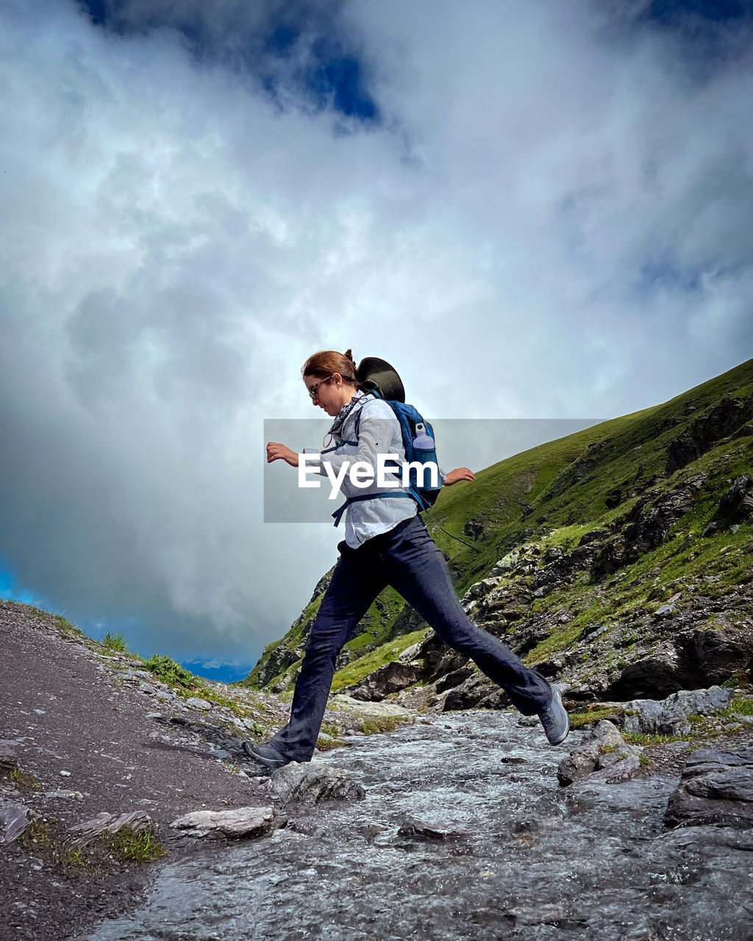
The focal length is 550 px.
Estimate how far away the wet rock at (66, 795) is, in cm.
382.2
